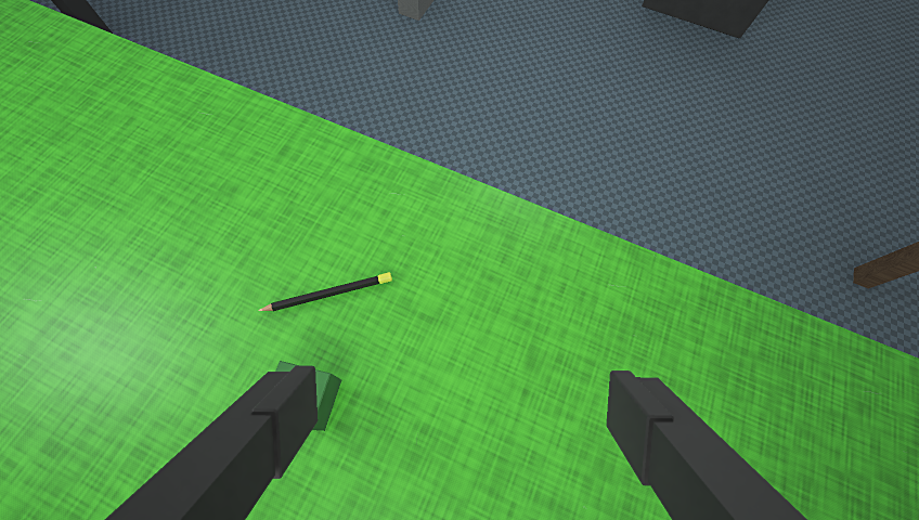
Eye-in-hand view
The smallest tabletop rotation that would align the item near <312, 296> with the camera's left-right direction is 17°.
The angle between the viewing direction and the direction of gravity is 23°.
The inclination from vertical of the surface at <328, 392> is 1°.
